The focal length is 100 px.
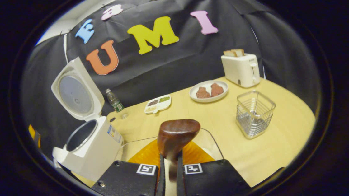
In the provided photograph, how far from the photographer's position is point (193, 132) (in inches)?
2.65

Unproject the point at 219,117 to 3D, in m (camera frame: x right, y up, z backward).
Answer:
(0.162, -0.078, -0.326)

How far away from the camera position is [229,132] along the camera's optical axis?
0.250m

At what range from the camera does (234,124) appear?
0.268 metres

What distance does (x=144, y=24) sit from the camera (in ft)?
1.869

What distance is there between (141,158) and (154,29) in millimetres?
868

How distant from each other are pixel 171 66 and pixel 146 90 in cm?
30.6

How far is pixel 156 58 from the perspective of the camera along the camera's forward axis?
2.377 feet

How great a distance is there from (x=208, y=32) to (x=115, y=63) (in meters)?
0.819

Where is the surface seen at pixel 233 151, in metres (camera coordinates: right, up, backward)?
(0.151, -0.151, -0.184)

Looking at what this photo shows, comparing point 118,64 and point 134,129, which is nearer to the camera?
point 134,129

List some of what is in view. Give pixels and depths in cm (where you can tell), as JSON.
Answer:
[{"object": "wooden spoon", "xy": [178, 135], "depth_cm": 6.7}, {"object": "bottle", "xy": [114, 100], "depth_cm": 51.6}, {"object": "toaster", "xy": [240, 68], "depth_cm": 36.6}, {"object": "wire chopstick holder", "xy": [254, 113]}, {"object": "divided dish", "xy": [157, 104], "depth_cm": 57.9}, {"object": "wooden table", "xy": [279, 145]}]

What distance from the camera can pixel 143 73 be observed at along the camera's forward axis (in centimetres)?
76.9

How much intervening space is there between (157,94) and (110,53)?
1.911ft

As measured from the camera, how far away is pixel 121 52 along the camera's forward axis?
0.655 meters

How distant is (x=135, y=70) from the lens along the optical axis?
0.747 metres

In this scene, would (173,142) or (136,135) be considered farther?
(136,135)
